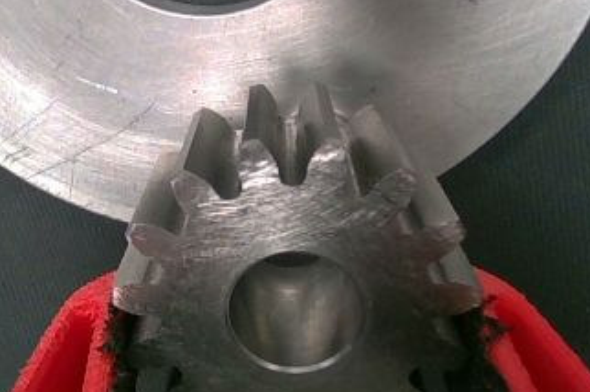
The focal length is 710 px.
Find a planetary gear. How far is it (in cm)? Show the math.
Pixel: (294, 284)
Opposite edges: (139, 203), (459, 345)
Apparent size = √((459 - 139)² + (345 - 203)²) = 350 px
Actual size ≈ 4.0 cm
Distance = focal length · actual size / apparent size = 710 · 4.0 / 350 = 8.1 cm
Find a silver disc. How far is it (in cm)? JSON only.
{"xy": [495, 19], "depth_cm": 11.5}
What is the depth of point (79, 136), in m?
0.13
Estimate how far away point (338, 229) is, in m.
0.08
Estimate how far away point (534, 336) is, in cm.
7.7
